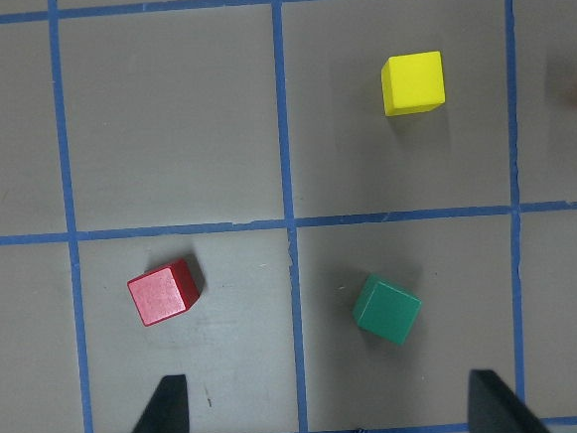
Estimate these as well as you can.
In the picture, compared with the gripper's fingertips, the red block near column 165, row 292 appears higher.
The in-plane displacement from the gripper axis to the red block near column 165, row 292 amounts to 13.5 centimetres left and 4.8 centimetres down.
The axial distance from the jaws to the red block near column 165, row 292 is 29.2 centimetres.
